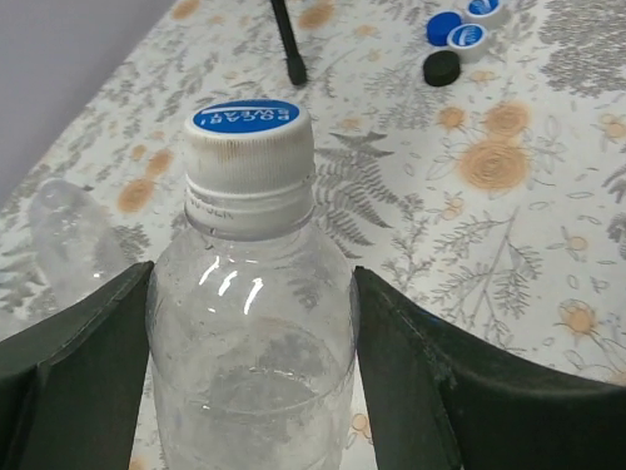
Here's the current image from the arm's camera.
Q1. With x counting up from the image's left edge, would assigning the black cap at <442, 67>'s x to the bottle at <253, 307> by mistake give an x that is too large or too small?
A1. too large

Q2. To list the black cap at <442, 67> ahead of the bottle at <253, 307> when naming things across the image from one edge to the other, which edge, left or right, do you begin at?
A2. right

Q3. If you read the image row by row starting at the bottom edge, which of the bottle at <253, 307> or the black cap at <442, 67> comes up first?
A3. the bottle

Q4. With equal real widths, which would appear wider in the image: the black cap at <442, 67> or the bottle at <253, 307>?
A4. the bottle

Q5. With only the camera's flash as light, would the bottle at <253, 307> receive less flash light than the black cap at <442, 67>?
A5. no

